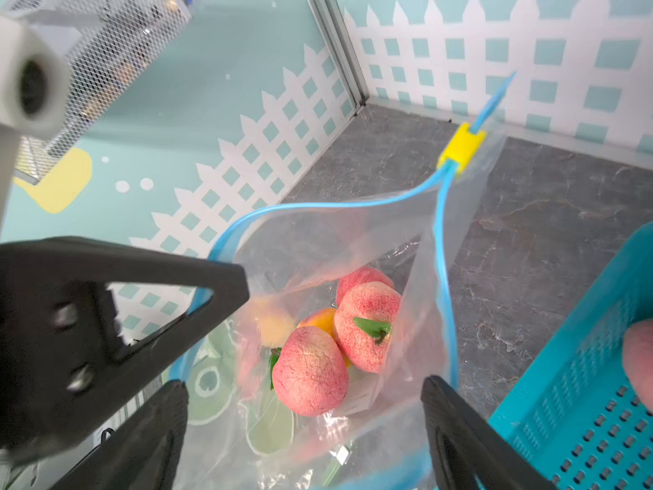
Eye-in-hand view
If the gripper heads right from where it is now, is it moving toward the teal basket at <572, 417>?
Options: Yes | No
Yes
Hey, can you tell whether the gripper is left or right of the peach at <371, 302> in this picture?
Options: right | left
left
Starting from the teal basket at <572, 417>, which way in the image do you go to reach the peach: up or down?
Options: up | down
up
